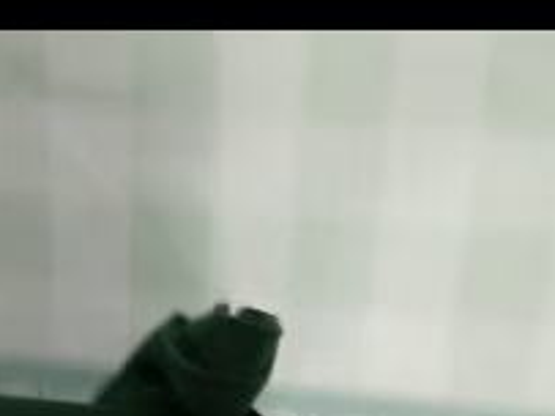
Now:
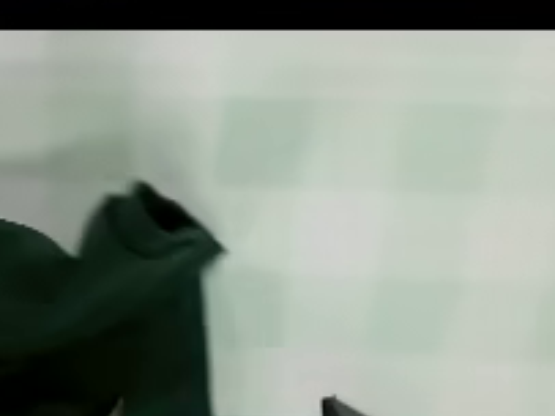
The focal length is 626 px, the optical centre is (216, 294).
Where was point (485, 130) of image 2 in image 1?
out of view
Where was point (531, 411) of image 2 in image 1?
out of view
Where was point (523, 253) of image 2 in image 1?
out of view
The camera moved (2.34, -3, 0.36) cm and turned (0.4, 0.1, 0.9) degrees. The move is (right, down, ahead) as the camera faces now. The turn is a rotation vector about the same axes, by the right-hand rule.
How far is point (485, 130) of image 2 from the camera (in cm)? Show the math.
Same point in image 1: out of view, so can't triangulate
Estimated depth ≈ 27.5 cm
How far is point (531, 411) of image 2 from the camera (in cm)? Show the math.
Same point in image 1: out of view, so can't triangulate
Estimated depth ≈ 31.5 cm
